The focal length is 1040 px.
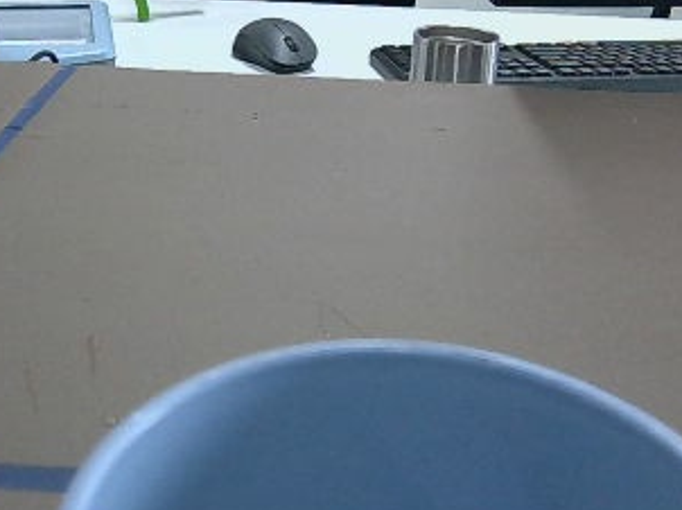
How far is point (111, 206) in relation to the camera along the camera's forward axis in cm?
45.1

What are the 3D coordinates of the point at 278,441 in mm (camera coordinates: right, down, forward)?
(-9, 25, 144)

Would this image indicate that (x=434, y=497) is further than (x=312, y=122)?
No

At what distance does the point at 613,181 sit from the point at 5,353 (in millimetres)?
304

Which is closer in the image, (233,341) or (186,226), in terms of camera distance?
(233,341)

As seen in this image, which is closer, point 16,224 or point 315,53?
point 16,224

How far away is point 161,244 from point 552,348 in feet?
0.52

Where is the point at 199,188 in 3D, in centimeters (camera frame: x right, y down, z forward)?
(-6.5, -3.1, 47.5)

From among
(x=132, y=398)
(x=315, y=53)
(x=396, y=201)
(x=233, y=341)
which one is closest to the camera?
(x=132, y=398)

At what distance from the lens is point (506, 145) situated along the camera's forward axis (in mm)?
551

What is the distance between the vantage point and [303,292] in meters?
0.39

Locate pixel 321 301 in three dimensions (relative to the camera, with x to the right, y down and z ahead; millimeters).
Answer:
(-7, 17, 385)

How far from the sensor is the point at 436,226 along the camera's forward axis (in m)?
0.45

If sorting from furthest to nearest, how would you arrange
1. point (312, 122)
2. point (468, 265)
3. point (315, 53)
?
point (315, 53) → point (312, 122) → point (468, 265)

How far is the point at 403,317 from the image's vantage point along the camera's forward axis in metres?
0.38

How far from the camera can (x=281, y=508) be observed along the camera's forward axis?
0.15 m

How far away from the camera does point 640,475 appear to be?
13.4 cm

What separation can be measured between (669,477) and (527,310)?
0.26 meters

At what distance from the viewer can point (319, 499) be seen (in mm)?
149

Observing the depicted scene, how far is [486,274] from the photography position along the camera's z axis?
41.2 centimetres

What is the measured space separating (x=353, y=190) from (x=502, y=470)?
34.1 centimetres
